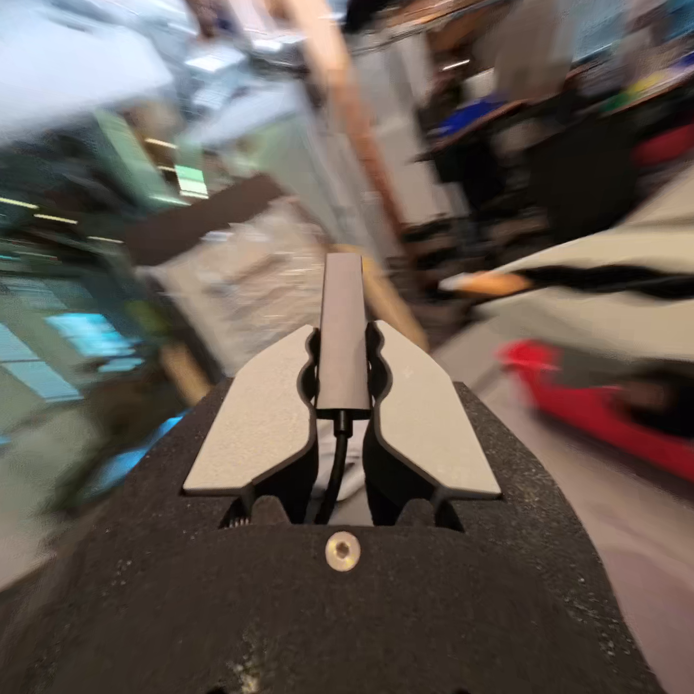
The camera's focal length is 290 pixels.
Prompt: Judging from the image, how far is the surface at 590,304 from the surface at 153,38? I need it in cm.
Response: Straight line: 342.3 cm.

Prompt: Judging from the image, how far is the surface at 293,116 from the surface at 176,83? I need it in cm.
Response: Straight line: 159.4 cm.

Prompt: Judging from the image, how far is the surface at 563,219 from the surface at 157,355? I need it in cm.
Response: Straight line: 541.8 cm.

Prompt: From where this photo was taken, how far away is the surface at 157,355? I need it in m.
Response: Roughly 4.781 m.

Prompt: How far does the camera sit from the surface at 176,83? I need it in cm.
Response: Approximately 242.8 cm.

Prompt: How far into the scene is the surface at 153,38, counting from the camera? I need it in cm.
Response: It's roughly 216.3 cm from the lens.

